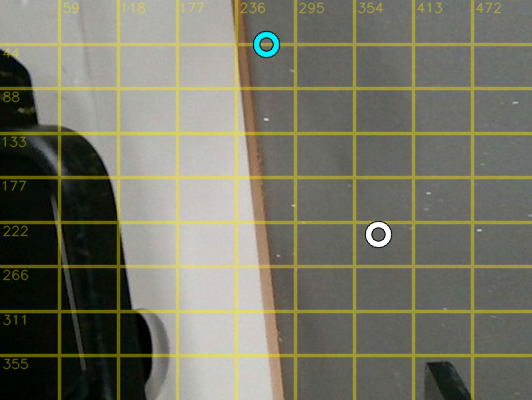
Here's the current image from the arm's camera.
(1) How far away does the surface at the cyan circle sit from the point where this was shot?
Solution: Its depth is about 0.269 m.
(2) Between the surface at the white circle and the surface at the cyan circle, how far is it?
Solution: roughly 0.113 m
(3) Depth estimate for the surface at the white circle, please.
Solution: Approximately 0.262 m.
